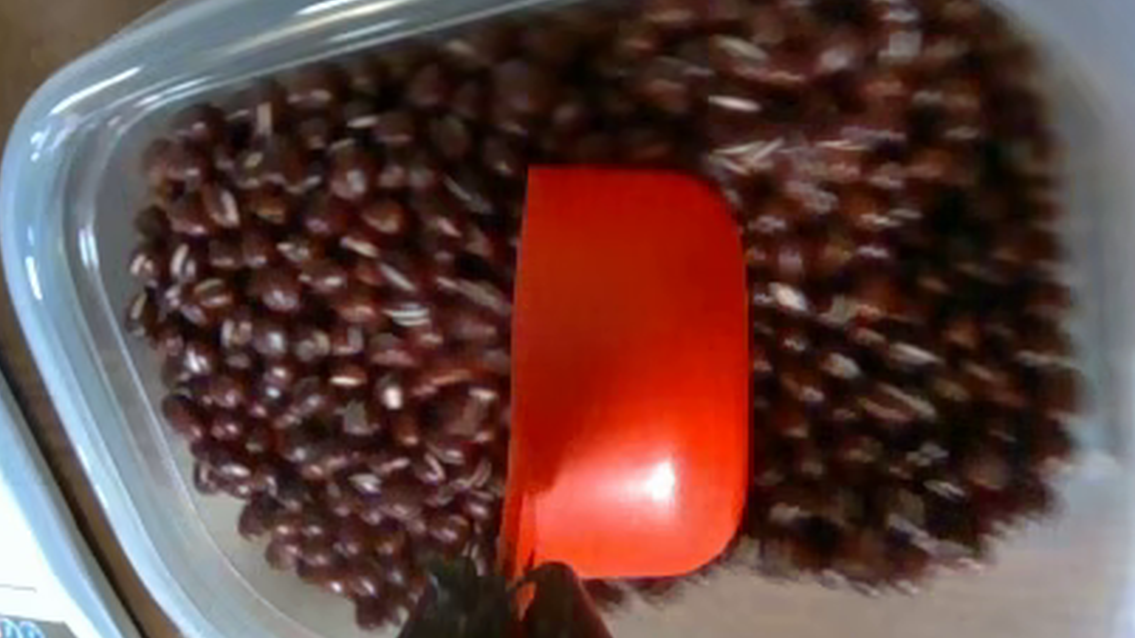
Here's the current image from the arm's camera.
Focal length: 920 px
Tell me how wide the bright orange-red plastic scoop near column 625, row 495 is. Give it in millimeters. I'd put it at 30mm.
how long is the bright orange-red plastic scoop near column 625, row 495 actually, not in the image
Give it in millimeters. That's around 52mm.
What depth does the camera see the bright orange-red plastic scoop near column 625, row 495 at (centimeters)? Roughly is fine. Close to 11cm.
